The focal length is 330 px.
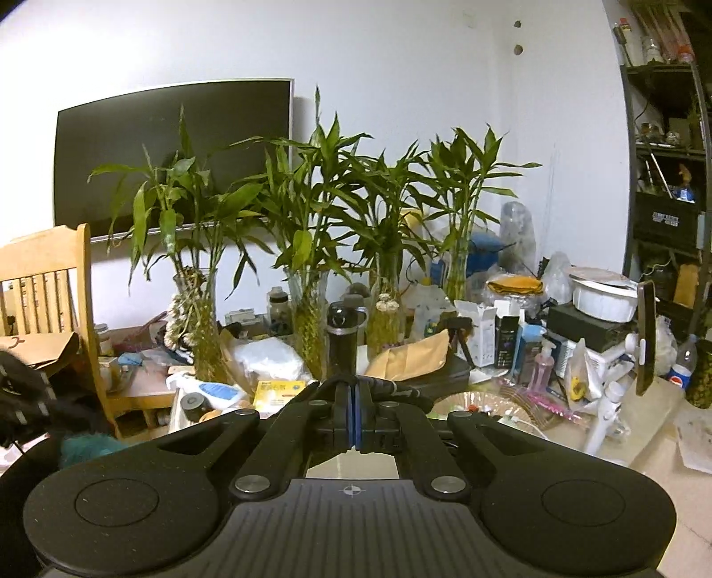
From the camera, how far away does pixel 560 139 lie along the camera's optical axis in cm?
117.1

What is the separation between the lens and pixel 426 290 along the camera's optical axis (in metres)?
1.254

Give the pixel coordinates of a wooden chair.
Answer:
[45, 285]

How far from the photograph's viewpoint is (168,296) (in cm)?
115.7

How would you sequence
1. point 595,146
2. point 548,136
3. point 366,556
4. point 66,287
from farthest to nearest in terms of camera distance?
point 548,136, point 595,146, point 66,287, point 366,556

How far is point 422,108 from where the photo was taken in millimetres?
1261

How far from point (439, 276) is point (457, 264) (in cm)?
48.0

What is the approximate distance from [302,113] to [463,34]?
3.246 feet

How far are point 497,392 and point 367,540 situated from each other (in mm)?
779

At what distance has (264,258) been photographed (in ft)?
4.111

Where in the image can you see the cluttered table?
[648, 429]

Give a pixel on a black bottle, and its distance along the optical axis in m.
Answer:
[343, 338], 0.663 m

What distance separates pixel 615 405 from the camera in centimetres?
40.9

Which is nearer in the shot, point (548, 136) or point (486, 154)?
point (486, 154)

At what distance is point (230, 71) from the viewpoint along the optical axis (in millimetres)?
966

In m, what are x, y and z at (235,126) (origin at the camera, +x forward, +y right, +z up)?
(0.999, -0.408, 0.643)

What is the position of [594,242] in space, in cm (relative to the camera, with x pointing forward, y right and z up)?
(114.1, 104.8, 28.7)

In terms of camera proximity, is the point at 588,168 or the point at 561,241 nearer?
the point at 588,168

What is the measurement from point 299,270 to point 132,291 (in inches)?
32.13

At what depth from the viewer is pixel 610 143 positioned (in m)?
0.934
